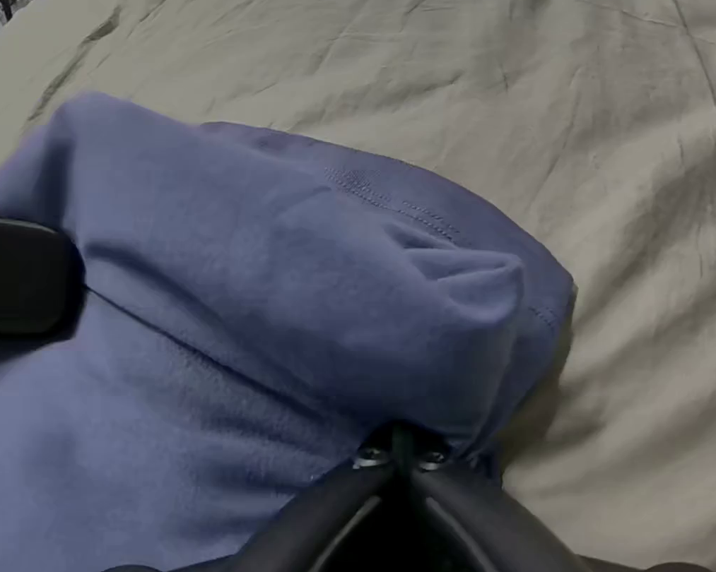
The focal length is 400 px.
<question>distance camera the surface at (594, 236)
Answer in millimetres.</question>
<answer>115 millimetres</answer>
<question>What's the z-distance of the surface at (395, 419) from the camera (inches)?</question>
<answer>3.8 inches</answer>
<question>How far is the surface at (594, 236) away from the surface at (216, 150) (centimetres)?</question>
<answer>12.1 centimetres</answer>
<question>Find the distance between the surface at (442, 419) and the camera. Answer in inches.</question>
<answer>3.7 inches</answer>
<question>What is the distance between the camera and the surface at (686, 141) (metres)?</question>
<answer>0.122 metres</answer>
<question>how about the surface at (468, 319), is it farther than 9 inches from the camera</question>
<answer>no</answer>
